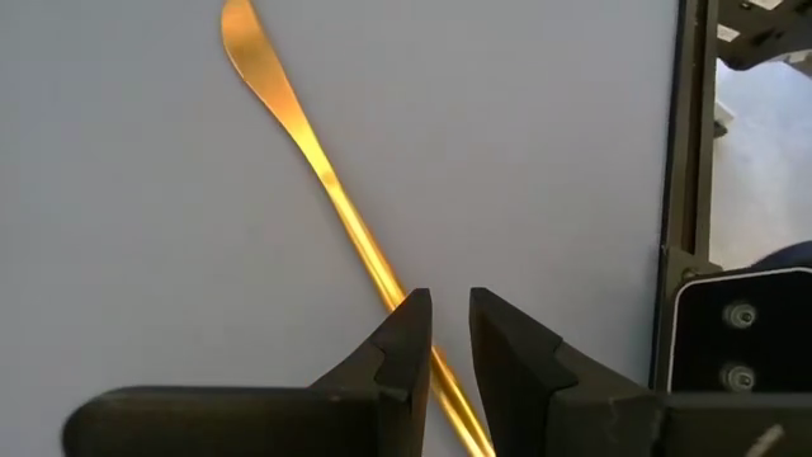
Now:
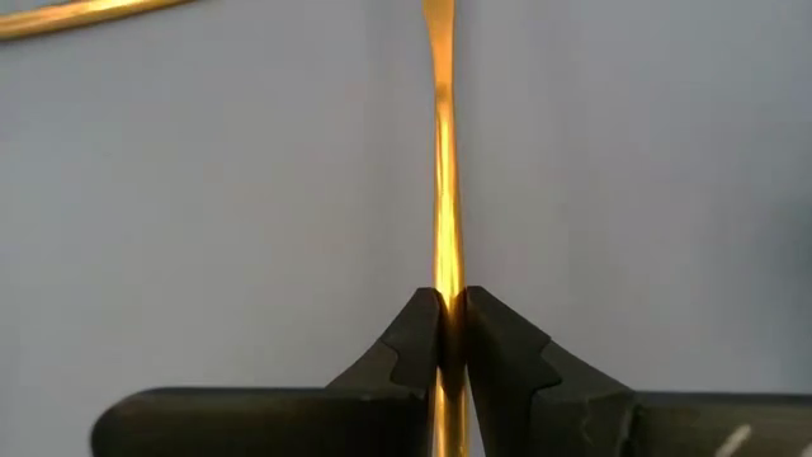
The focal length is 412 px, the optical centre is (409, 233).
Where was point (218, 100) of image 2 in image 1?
[85, 47]
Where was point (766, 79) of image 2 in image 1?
[619, 175]
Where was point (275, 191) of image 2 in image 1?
[124, 160]
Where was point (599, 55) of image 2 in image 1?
[490, 115]
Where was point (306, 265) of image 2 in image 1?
[135, 249]
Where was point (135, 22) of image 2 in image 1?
out of view
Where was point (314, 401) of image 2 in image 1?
on the gripper
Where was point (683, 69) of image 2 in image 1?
[557, 147]
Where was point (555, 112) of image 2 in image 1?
[439, 155]
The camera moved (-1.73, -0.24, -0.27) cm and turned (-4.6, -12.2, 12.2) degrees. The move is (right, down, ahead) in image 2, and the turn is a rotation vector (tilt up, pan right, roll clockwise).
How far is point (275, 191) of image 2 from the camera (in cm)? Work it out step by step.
In image 1: (124, 160)
Lens distortion: small
Corrected for the turn = (124, 160) rotated by (4.6, 12.2, -12.2) degrees = (225, 183)
Shift in x = 225 - 275 = -50 px
Pixels from centre = 225 - 409 = -184 px
Depth = (focal length * move right - pixels from centre * move ahead) / shift = (412 * (-1.73) - (-184) * (-0.27)) / (-50) = (-712.76 - 49.68) / (-50) = -762.44 / (-50) = 15.2 cm
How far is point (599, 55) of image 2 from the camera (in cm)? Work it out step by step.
In image 1: (490, 115)
Lens distortion: small
Corrected for the turn = (490, 115) rotated by (4.6, 12.2, -12.2) degrees = (556, 44)
Shift in x = 556 - 599 = -43 px
Pixels from centre = 556 - 409 = 147 px
Depth = (focal length * move right - pixels from centre * move ahead) / shift = (412 * (-1.73) - 147 * (-0.27)) / (-43) = (-712.76 - (-39.69)) / (-43) = -673.07 / (-43) = 15.7 cm
